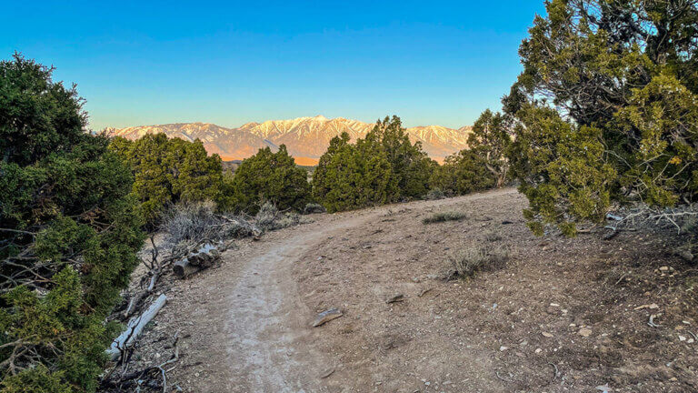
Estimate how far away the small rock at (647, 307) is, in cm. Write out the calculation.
Edge pixels: (634, 307), (659, 306)
Real size ≈ 30.1 cm
Apparent size = √((659 − 634)² + (307 − 306)²) = 25 px
Focal length ≈ 350 px
Depth = focal length × real size ÷ apparent size = 350 × 30.1 ÷ 25 = 421.4 cm
